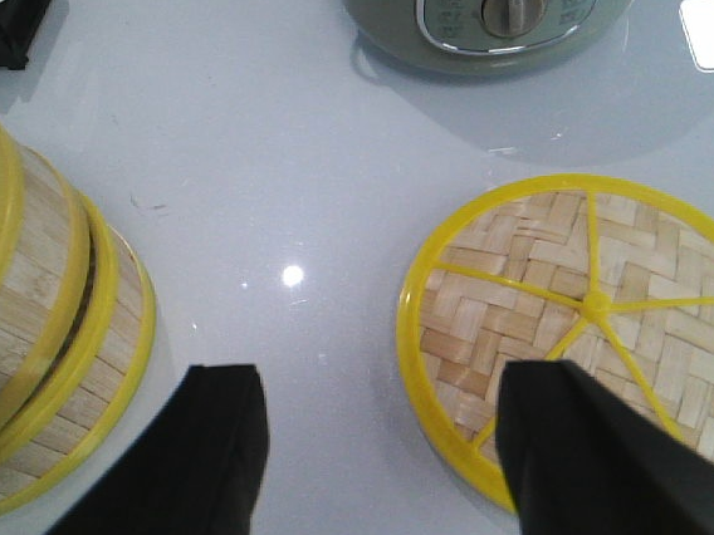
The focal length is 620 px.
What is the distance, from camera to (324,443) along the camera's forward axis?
366 mm

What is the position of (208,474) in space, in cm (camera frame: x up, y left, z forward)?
(-2.5, 1.8, 7.8)

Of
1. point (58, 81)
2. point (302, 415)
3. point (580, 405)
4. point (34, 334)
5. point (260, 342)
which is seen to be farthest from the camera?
point (58, 81)

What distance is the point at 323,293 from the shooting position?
16.32 inches

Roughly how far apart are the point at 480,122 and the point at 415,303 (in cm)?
16.9

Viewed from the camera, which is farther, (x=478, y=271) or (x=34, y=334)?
(x=478, y=271)

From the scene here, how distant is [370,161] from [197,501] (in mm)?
404

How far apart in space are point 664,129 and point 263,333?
1.038 feet

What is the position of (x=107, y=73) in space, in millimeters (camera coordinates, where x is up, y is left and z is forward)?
(172, 221, 548)

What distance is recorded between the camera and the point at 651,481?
0.228 feet

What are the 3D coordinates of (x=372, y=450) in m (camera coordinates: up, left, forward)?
(-0.105, -0.009, 0.361)

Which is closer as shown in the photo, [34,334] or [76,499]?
[34,334]

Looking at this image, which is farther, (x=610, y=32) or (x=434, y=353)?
(x=610, y=32)

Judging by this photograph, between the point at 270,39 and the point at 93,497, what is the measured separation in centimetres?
52.2

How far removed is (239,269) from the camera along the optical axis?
432mm

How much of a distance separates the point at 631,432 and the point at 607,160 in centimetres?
39.5

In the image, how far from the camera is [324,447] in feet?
1.198

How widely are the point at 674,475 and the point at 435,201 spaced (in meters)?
0.375

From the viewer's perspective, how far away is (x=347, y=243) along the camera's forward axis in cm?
43.1

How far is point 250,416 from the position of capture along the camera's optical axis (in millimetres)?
95

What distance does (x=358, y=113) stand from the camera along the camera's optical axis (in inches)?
19.16

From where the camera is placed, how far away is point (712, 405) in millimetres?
321

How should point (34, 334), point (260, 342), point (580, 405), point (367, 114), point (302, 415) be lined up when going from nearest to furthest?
point (580, 405) < point (34, 334) < point (302, 415) < point (260, 342) < point (367, 114)
